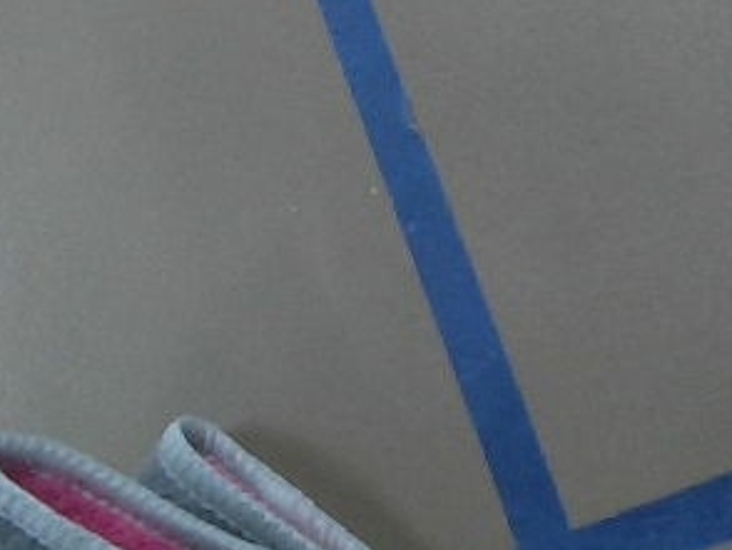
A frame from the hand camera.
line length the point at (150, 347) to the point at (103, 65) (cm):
6.2
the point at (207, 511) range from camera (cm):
20.5
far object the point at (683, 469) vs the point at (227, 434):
point at (227, 434)
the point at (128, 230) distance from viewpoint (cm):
23.9
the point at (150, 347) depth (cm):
23.2
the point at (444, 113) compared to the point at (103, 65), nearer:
point at (444, 113)
